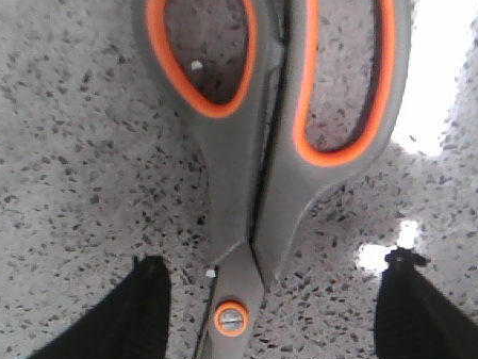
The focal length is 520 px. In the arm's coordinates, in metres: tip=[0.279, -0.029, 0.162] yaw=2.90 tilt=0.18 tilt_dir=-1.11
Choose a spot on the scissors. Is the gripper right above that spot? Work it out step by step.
Scissors: pixel (234, 160)
Spot straight below the gripper: (288, 231)
Gap right in the picture ≈ -0.016 m
Gap up in the picture ≈ 0.021 m
Picture right, in the arm's axes = (cos(yaw), sin(yaw)) = (cos(2.90), sin(2.90)) = (-0.971, 0.239)
Picture up, in the arm's axes = (-sin(yaw), cos(yaw)) = (-0.239, -0.971)
Move = gap right × picture right + gap up × picture up = -0.016 × (-0.971, 0.239) + 0.021 × (-0.239, -0.971) = (0.011, -0.024) m
Target = tip + move = (0.279, -0.029) + (0.011, -0.024) = (0.290, -0.053) m
Distance to move = √(0.011² + (-0.024)²) = 0.026 m
Lined up (within 0.02 m)? 0.026 ≥ 0.02, so no
